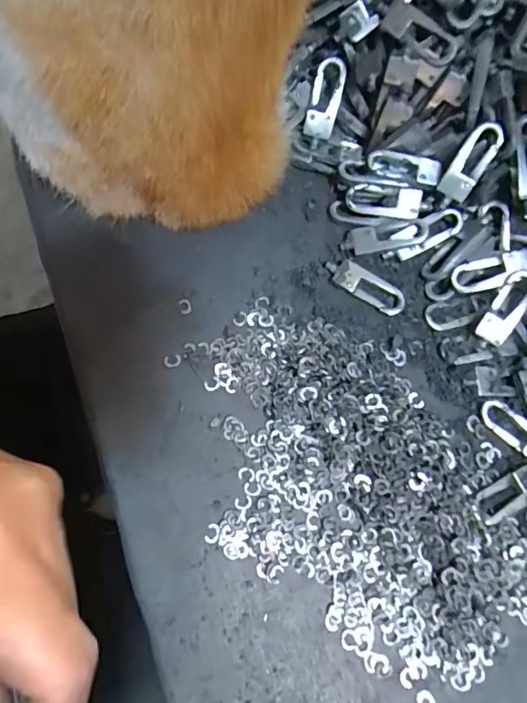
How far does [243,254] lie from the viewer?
249mm

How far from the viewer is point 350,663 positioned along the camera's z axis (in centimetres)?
20.2

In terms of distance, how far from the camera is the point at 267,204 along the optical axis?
258 mm

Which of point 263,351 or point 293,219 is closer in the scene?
point 263,351

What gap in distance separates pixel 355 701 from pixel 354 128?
10.86 inches

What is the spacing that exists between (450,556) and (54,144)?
0.809 ft

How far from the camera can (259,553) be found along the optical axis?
210 millimetres

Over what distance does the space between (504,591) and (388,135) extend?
0.23 meters

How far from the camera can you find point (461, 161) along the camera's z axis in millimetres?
239

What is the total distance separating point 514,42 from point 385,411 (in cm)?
18.7

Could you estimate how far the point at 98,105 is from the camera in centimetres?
17.0

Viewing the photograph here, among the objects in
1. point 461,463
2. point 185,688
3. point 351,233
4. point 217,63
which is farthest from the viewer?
point 351,233

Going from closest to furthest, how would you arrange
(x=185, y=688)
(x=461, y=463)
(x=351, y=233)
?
(x=185, y=688) → (x=461, y=463) → (x=351, y=233)

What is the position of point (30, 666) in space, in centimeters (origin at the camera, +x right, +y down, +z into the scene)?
(-6.1, 8.2, 12.4)

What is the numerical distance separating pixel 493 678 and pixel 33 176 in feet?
1.00

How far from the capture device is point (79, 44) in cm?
15.6

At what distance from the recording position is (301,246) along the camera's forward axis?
25.6 centimetres

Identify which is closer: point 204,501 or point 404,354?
point 204,501

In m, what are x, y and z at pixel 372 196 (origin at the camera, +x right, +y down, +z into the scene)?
(0.058, -0.082, 0.253)

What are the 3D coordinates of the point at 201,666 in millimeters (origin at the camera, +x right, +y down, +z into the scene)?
(-26, 130, 197)

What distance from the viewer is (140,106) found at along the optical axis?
0.553 feet

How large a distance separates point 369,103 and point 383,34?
3.2 centimetres

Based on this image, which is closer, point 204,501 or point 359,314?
point 204,501
